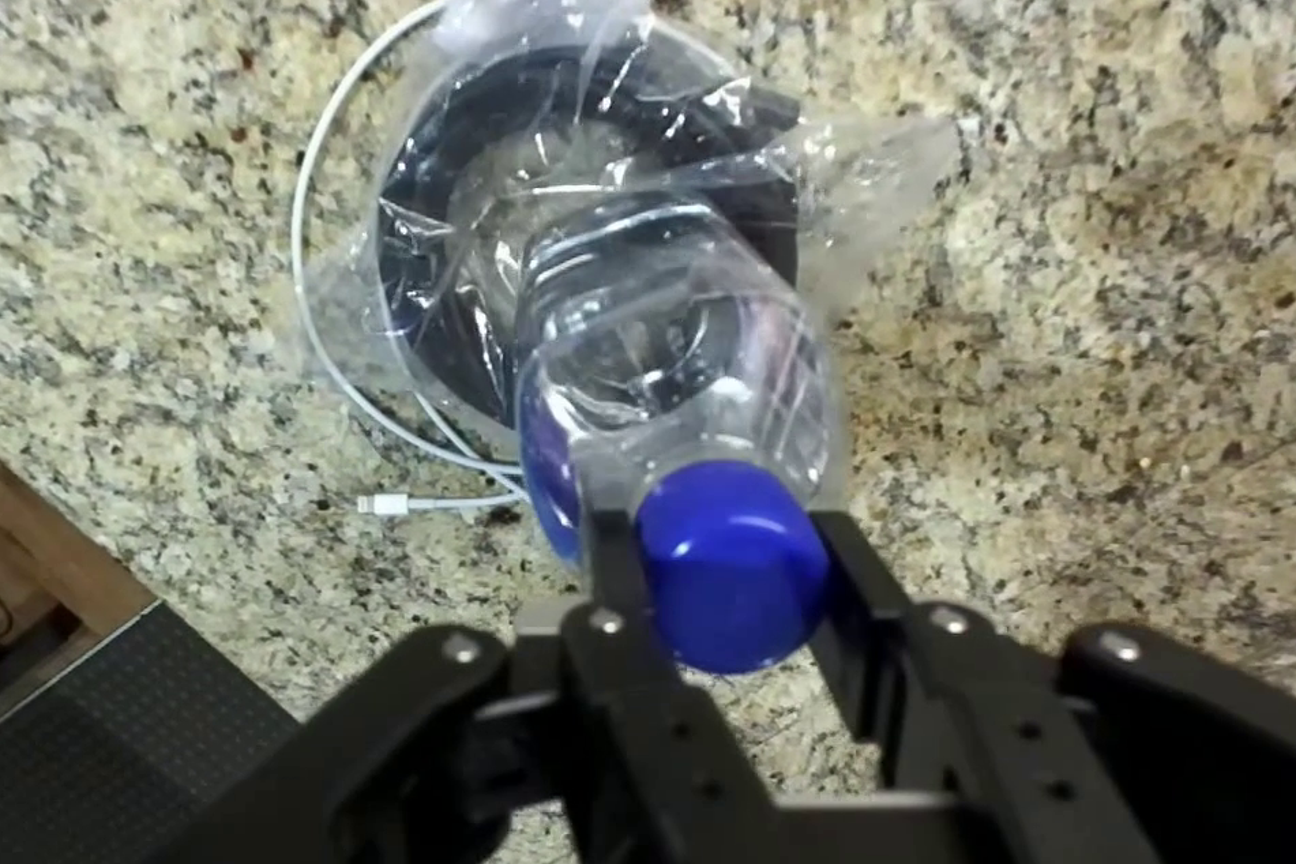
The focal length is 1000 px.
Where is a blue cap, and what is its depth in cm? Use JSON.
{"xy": [736, 562], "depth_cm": 15.3}
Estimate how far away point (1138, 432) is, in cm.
36.2
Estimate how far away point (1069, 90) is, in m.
0.308
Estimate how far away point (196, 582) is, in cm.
37.5
